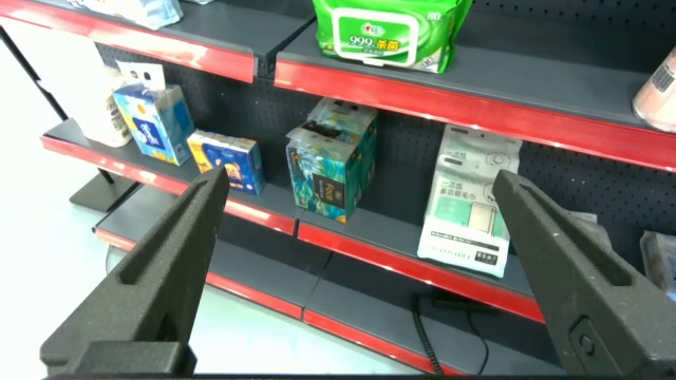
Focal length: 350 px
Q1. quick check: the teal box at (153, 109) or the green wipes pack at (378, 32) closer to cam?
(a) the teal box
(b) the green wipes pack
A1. b

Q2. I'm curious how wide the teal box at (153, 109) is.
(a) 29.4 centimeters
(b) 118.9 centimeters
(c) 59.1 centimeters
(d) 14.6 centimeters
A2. d

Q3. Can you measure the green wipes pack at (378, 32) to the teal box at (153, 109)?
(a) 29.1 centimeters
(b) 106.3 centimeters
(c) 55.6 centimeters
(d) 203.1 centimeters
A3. c

